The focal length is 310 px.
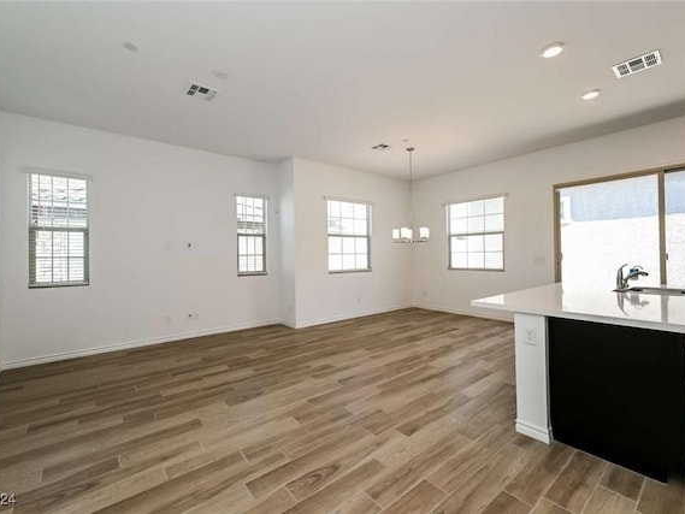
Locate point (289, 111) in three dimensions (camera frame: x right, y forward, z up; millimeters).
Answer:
(-654, 3765, 1779)

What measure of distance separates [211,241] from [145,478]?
3892 mm

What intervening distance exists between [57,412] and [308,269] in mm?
3781

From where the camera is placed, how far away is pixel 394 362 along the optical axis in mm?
3679

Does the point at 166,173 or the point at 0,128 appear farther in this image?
the point at 166,173

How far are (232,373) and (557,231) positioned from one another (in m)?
5.47

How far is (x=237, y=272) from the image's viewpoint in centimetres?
546

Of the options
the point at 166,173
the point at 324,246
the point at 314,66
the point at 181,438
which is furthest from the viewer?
the point at 324,246

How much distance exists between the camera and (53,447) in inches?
81.6

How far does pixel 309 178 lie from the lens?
5738 millimetres

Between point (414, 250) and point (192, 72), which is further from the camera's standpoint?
point (414, 250)

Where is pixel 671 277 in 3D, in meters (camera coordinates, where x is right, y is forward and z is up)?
(4.49, 4.38, -0.28)

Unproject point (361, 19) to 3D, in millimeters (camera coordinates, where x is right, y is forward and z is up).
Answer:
(140, 2324, 1775)

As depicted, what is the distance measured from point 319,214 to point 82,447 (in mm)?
4554

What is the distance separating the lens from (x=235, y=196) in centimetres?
546

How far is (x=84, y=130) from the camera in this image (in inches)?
161

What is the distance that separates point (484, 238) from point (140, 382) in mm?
6087

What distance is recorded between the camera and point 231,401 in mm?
2742

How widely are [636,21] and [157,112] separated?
4.68 metres

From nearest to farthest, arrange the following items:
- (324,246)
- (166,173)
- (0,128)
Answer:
(0,128)
(166,173)
(324,246)

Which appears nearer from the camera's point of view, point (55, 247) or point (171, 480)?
point (171, 480)

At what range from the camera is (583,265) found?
202 inches

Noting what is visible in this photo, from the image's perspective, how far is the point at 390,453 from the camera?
2.01 meters
